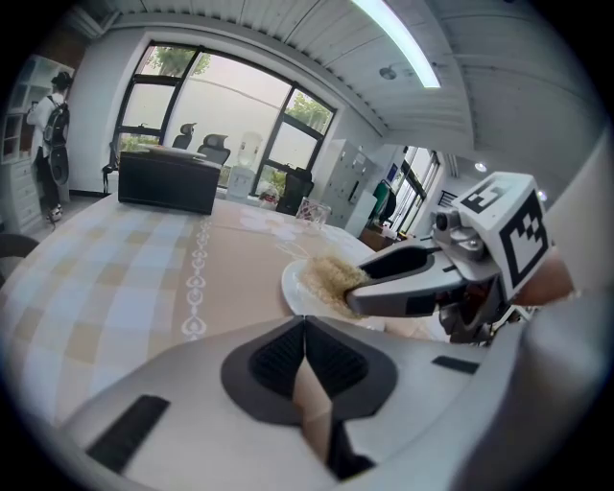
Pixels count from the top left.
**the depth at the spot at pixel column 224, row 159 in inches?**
49.5 inches.

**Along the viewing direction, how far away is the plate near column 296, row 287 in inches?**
6.9 inches.

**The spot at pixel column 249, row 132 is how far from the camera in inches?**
60.6 inches.

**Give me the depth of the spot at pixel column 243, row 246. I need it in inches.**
8.7 inches.

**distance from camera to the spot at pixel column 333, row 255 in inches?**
5.7 inches.

